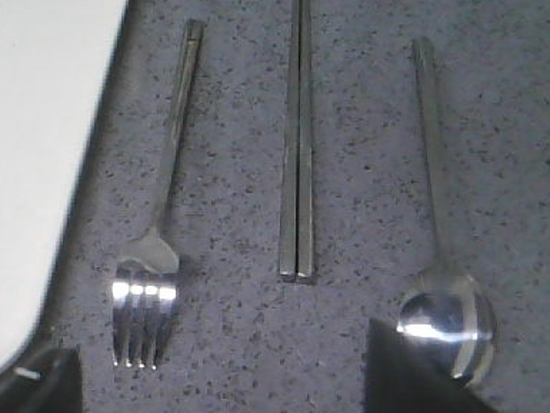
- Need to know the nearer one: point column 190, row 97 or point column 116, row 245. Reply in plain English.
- That's point column 116, row 245.
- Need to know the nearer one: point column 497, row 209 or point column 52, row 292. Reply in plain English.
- That's point column 52, row 292.
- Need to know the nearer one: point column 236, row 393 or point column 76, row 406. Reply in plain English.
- That's point column 76, row 406.
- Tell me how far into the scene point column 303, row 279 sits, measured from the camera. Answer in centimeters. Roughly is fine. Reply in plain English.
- I'd estimate 29 cm.
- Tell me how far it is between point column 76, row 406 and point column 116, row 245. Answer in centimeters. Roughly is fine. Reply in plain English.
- That's roughly 19 cm.
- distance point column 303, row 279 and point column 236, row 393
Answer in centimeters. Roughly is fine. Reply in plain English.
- roughly 5 cm
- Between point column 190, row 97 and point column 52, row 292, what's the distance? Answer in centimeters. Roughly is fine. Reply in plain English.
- The distance is about 12 cm.
